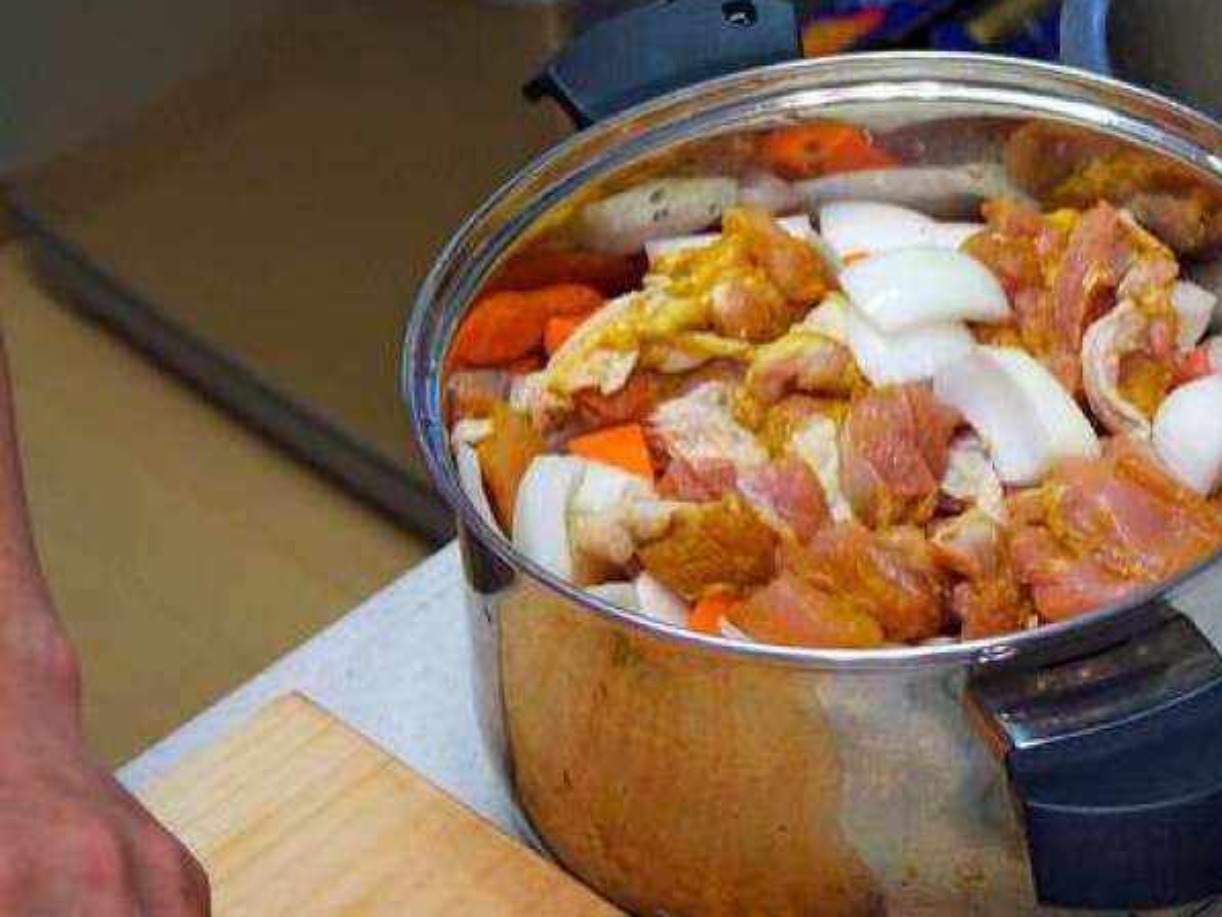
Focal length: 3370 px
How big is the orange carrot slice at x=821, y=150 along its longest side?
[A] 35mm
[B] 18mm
A
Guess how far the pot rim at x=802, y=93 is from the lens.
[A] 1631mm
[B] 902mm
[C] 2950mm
B
